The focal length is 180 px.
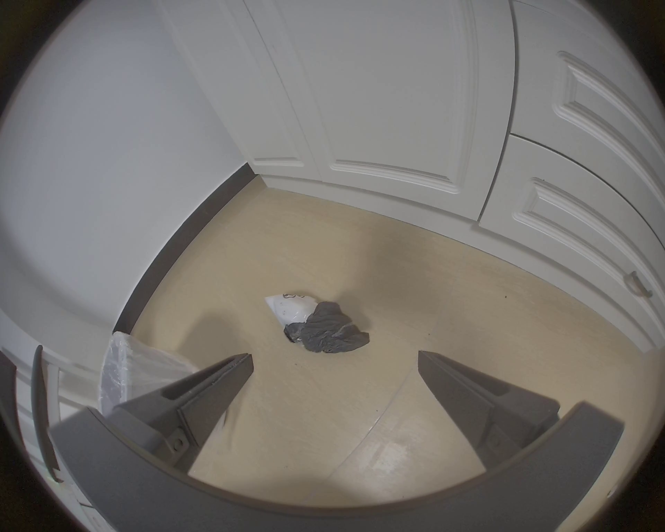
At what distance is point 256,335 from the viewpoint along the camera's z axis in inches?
15.33

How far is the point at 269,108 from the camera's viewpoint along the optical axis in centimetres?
33.7

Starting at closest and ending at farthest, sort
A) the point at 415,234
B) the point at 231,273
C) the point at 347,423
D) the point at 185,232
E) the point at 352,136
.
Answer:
the point at 347,423 < the point at 352,136 < the point at 415,234 < the point at 231,273 < the point at 185,232

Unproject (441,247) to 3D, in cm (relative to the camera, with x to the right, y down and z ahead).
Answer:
(25.0, -4.4, 37.5)

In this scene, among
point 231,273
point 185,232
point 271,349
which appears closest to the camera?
point 271,349

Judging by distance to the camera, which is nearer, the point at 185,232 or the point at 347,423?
the point at 347,423

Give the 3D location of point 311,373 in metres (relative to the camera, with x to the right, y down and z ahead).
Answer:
(-0.041, 0.206, 0.314)

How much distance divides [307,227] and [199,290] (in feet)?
1.437

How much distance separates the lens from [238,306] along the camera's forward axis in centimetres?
45.0

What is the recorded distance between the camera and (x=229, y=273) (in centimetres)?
53.0

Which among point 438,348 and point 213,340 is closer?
point 438,348

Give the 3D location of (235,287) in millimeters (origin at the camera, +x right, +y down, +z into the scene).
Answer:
(-288, 61, 490)

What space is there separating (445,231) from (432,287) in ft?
0.459

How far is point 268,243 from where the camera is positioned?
1.796 ft

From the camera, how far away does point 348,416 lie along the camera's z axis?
25.6cm

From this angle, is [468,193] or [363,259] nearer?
[468,193]

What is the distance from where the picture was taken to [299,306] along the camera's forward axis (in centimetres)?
31.7

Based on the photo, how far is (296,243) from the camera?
0.510 meters

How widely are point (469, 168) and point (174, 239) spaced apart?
1.063m

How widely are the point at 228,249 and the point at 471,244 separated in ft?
2.431

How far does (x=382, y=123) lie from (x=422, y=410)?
1.591ft

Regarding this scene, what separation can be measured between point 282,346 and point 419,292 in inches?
12.22

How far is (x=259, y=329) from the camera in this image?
1.302ft
